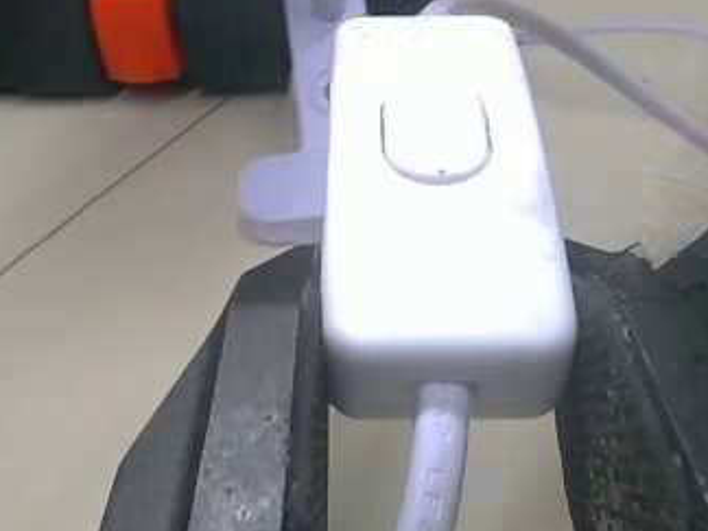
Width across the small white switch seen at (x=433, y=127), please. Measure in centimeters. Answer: The span of the small white switch seen at (x=433, y=127) from edge to edge is 1.1cm.
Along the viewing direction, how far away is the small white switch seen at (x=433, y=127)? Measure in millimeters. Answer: The small white switch seen at (x=433, y=127) has a depth from the camera of 93mm.
